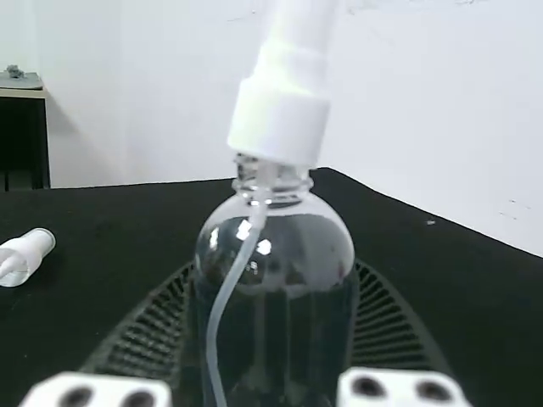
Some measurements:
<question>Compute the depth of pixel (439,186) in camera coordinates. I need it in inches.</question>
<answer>about 17.2in</answer>
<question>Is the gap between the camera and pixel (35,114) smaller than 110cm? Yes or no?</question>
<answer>no</answer>
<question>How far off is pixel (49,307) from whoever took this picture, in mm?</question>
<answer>about 179mm</answer>
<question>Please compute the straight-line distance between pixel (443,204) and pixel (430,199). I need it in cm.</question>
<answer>about 1.5cm</answer>
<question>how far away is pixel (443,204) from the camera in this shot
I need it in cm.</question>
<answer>about 43.9cm</answer>
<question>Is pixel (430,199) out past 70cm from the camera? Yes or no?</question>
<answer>no</answer>
